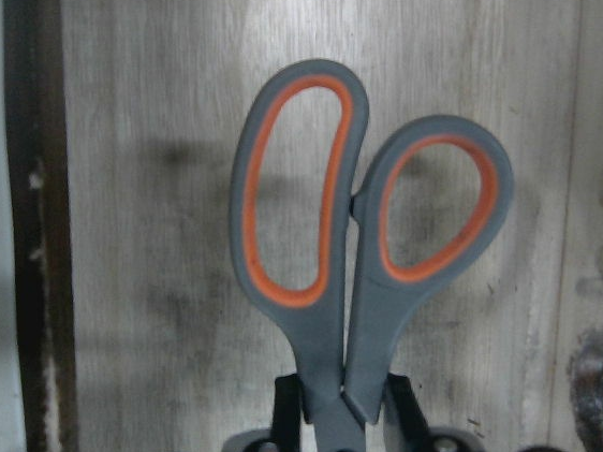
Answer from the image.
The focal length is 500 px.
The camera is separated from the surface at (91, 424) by 23 centimeters.
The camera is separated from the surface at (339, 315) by 14 centimeters.
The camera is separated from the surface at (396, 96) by 20 centimeters.
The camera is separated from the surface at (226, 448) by 12 centimeters.
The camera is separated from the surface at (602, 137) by 18 centimeters.
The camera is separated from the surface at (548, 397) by 19 centimeters.
